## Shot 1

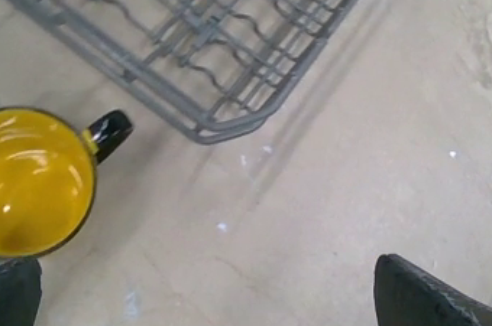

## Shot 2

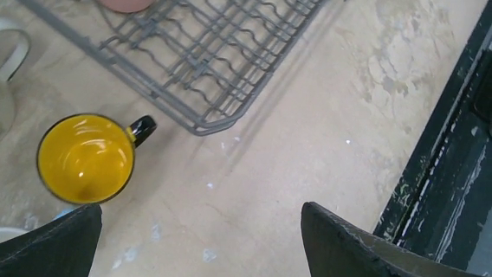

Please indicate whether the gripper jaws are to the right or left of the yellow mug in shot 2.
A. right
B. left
A.

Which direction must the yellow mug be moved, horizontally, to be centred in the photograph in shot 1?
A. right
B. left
A.

